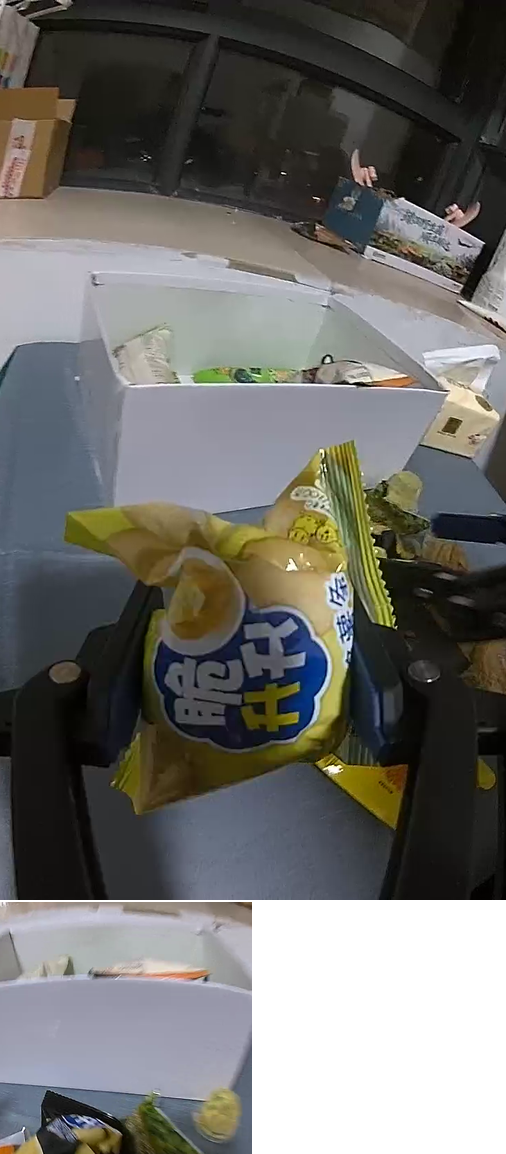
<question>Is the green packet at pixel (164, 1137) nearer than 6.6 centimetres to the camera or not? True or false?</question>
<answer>false</answer>
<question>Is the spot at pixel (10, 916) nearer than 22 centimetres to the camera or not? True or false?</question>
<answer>false</answer>
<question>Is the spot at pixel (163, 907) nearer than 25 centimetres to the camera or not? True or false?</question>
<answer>false</answer>
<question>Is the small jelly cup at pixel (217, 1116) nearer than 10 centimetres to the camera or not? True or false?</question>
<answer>false</answer>
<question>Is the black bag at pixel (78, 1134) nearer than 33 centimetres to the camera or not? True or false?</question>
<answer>true</answer>
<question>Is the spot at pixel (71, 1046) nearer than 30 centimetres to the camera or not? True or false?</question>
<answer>true</answer>
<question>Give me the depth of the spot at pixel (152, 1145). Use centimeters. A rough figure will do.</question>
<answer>16 centimetres</answer>
